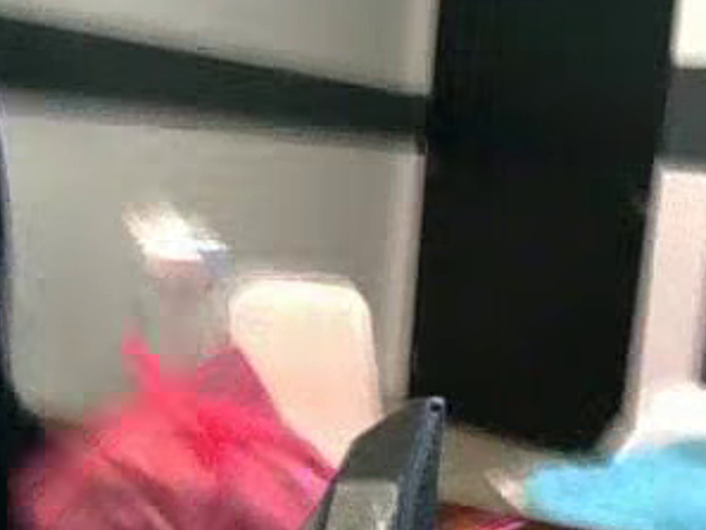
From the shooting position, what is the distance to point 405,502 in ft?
0.279

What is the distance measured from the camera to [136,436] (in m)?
0.725

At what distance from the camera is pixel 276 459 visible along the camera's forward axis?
73.4 centimetres

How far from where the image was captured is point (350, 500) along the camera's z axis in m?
0.085

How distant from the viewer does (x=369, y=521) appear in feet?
0.271

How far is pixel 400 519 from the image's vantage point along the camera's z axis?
0.273 feet

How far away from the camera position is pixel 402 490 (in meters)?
0.086

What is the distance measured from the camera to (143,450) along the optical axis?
27.72 inches
